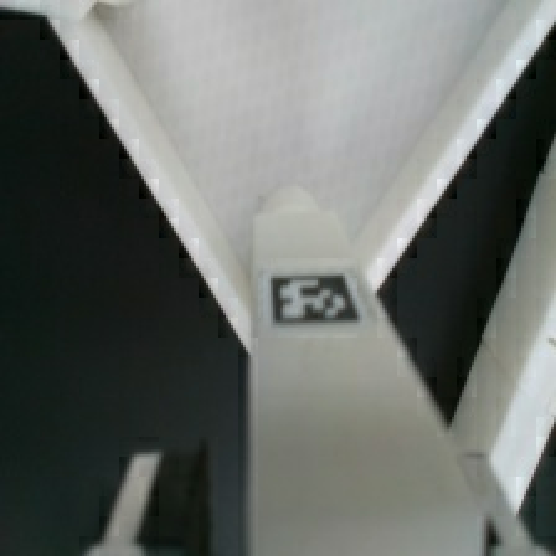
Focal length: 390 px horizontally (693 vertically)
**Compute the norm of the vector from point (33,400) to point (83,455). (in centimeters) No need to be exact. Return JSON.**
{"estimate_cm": 3}

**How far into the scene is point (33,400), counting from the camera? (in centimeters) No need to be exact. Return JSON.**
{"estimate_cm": 19}

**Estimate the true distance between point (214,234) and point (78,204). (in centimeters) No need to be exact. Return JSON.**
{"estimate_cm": 6}

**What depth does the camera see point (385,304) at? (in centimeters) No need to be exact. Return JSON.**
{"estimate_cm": 19}

